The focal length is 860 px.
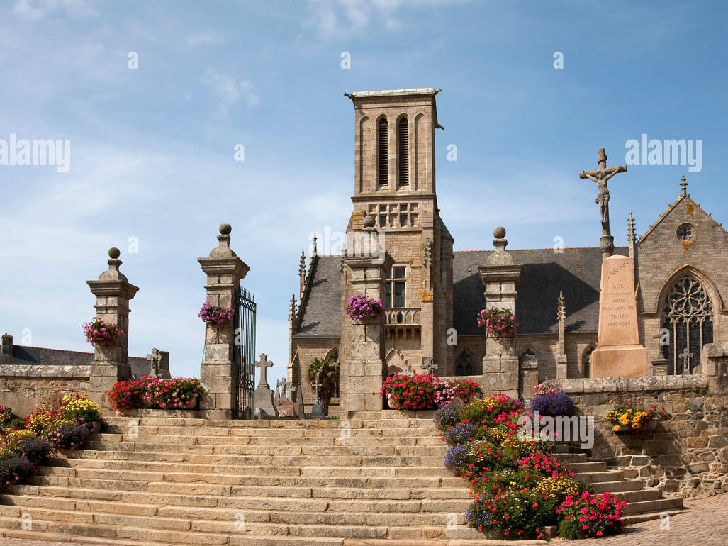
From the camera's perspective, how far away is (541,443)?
12.3 m

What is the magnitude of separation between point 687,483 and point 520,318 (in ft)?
98.4

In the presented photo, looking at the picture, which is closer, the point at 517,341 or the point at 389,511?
the point at 389,511

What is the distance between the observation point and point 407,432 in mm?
13492

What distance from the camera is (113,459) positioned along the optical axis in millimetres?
13426

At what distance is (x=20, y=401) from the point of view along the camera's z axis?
1580cm

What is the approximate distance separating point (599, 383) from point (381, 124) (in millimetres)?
32011

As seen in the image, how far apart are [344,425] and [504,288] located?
3788 millimetres

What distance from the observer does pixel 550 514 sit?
10.6m

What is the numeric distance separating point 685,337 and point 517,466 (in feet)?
97.4

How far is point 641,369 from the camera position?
16.1m

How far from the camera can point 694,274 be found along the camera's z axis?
128 ft

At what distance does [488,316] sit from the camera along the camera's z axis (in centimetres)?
1485

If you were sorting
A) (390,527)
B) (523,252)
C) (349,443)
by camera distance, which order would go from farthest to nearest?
(523,252) > (349,443) > (390,527)

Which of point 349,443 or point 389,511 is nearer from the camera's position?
point 389,511

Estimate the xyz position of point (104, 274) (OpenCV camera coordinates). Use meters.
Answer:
(-5.05, 0.03, 16.56)

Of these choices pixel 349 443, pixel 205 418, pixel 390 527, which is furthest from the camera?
pixel 205 418

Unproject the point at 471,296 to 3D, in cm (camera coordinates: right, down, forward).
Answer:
(570, 123, 4571)

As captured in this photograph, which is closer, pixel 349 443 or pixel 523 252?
pixel 349 443

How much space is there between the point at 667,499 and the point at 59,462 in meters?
9.34

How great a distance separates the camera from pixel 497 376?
1467 cm

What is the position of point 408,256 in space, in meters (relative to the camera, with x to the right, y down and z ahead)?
(2.19, -0.82, 42.06)

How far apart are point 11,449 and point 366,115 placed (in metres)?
33.5
